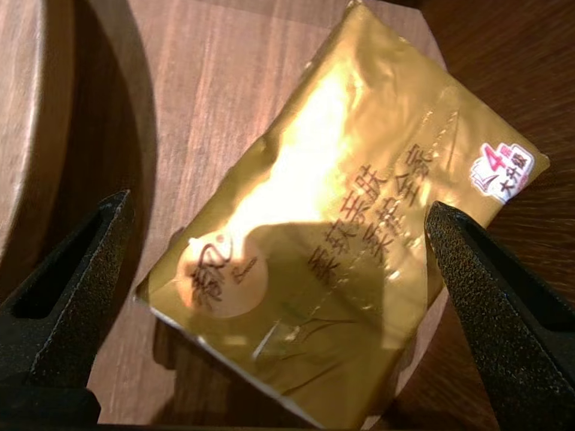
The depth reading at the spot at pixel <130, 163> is 0.190 metres.
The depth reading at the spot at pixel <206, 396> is 0.194 metres.
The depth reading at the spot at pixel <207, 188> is 0.195 metres.
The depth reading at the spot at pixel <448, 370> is 0.191 metres.
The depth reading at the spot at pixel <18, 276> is 0.098 metres.
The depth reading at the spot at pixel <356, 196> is 0.136 metres.
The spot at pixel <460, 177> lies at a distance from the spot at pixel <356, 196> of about 0.038 metres.
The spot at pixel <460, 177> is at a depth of 0.141 metres.
